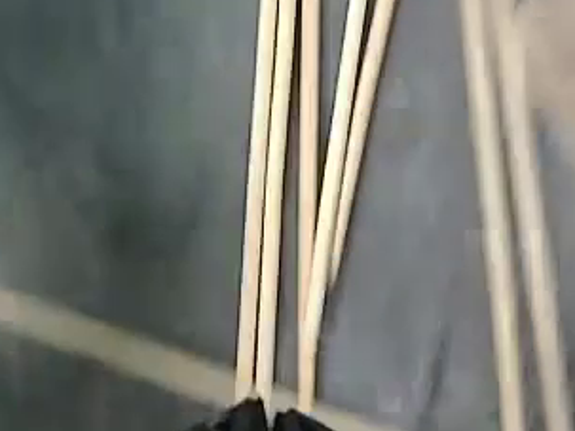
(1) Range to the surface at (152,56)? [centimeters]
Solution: About 29.3 cm.
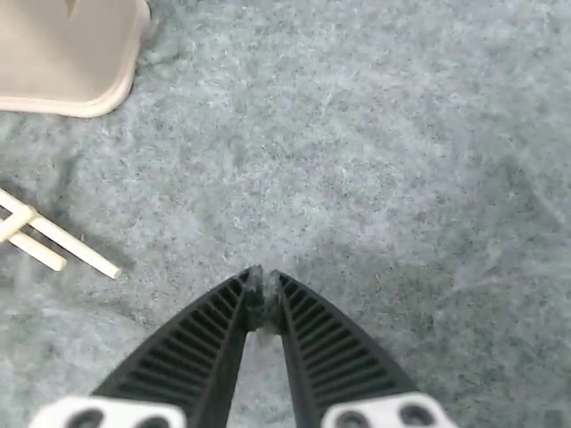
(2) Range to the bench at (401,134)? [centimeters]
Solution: About 17.7 cm.
